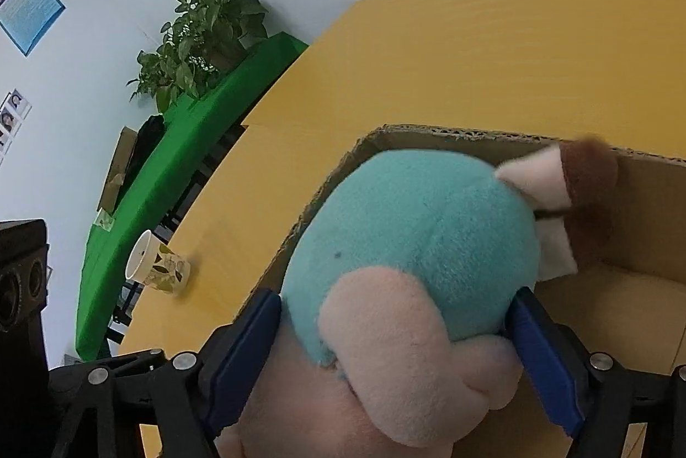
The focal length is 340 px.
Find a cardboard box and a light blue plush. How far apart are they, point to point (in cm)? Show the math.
Cardboard box: pixel (126, 142), depth: about 104.5 cm
Light blue plush: pixel (436, 217), depth: about 9.3 cm
Difference across the image: about 110.8 cm
Depth difference = 104.5 - 9.3 = 95.2 cm
Distance = sqrt(difference across the image^2 + depth difference^2) = sqrt(110.8^2 + 95.2^2) = 146.1 cm
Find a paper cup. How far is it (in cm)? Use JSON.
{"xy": [154, 264], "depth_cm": 32.4}
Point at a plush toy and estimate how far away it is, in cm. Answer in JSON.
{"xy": [390, 357], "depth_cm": 7.3}
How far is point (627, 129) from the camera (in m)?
0.17
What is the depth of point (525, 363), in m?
0.08
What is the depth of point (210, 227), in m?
0.38
